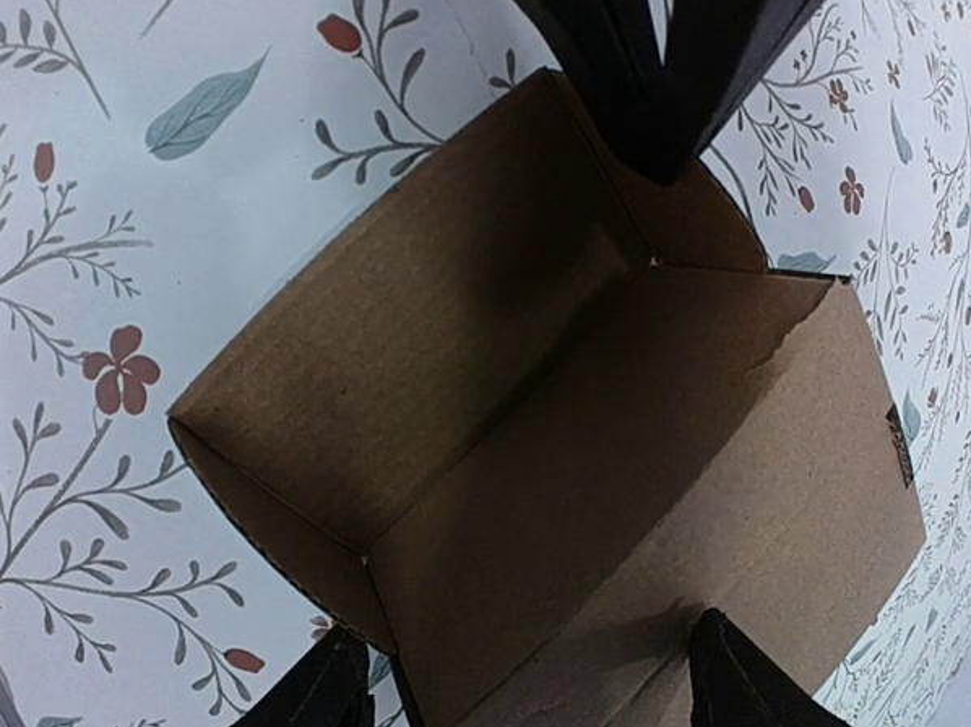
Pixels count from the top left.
Using the flowered table cloth located at 200,122 as the origin, is the cardboard located at 536,425 up or down along the image's vertical axis? -> Down
Going by the photo, to move the cardboard located at 536,425 to where the flowered table cloth located at 200,122 is, would you go right or left? -> Left
